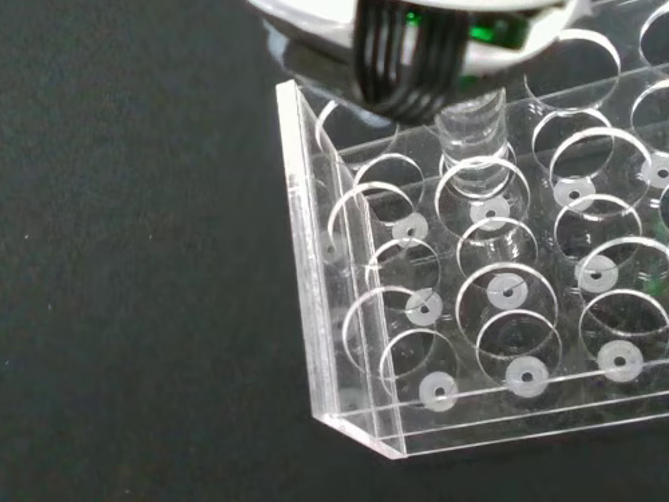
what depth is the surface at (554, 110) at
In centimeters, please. 24.2 centimeters
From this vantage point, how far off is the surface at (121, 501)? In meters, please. 0.242 meters
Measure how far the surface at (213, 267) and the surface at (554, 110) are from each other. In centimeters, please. 11.4 centimeters
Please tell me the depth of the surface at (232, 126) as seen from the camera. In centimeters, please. 27.3 centimeters
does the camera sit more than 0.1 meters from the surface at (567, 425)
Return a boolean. true
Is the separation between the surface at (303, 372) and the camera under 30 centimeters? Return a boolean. true
